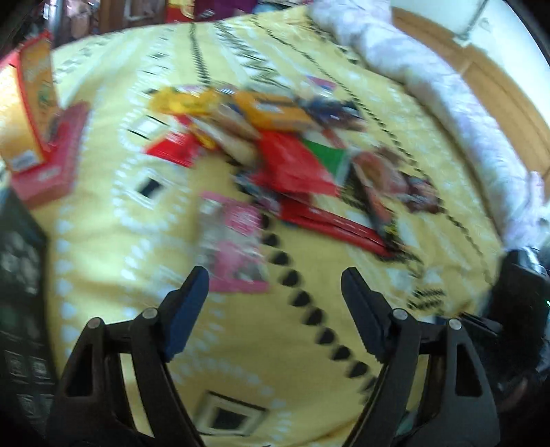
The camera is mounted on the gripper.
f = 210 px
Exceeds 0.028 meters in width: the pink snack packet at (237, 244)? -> yes
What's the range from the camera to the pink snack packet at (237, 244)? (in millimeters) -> 162 millimeters
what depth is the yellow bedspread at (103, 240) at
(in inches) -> 5.0 inches
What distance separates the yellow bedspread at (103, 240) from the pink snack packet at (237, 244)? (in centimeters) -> 11.1 centimeters
